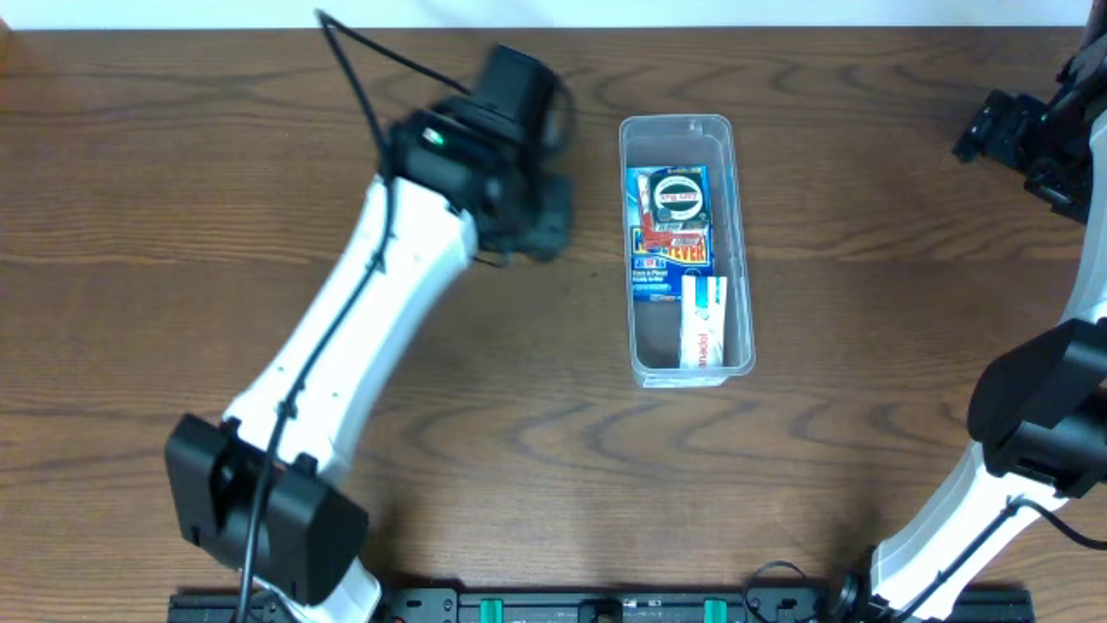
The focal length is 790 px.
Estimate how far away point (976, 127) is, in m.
0.73
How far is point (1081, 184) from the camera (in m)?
0.69
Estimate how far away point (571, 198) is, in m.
0.67
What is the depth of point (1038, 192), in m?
0.71
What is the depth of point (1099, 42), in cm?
55.4
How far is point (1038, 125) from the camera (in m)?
0.68
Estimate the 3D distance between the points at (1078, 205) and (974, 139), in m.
0.11
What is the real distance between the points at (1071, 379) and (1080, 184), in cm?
30.9
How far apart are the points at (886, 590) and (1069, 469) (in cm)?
20.1
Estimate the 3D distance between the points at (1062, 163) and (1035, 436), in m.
0.28
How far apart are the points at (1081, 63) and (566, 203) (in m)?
0.40
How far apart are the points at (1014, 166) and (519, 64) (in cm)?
46.2
